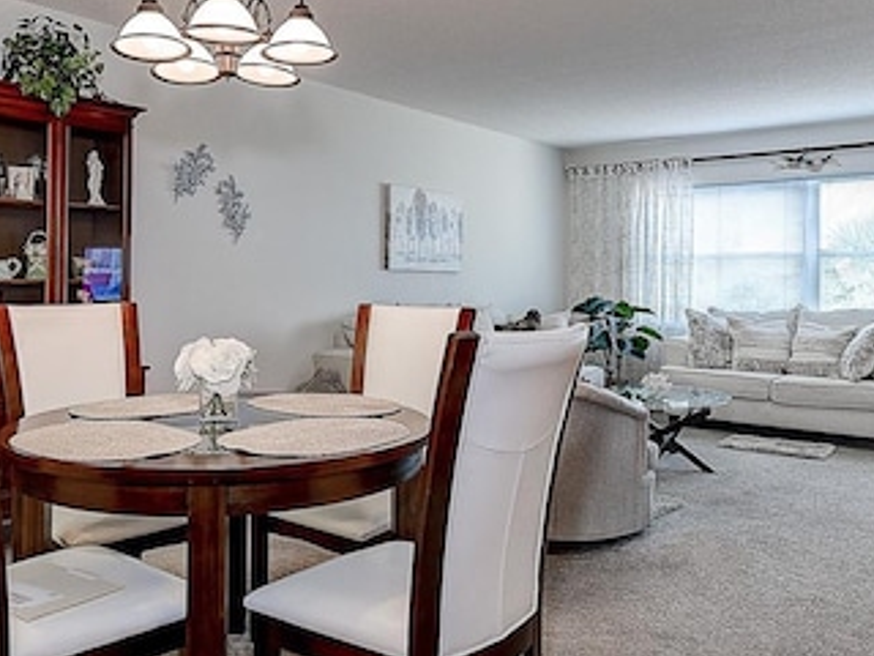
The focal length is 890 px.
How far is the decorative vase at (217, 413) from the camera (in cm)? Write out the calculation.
Edge pixels: (220, 386), (216, 448)
True size ≈ 14.5 cm
Apparent size = √((220 - 216)² + (448 - 386)²) = 62 px
Distance from the camera = focal length × true size / apparent size = 890 × 14.5 / 62 = 208.1 cm
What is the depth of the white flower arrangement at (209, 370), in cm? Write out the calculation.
Edge pixels: (173, 367), (255, 367)
True size ≈ 19.3 cm
Apparent size = 255 - 173 = 82 px
Distance from the camera = focal length × true size / apparent size = 890 × 19.3 / 82 = 209.5 cm
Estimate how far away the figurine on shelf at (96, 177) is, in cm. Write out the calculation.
Edge pixels: (94, 149), (96, 206)
True size ≈ 25.4 cm
Apparent size = √((96 - 94)² + (206 - 149)²) = 57 px
Distance from the camera = focal length × true size / apparent size = 890 × 25.4 / 57 = 396.6 cm
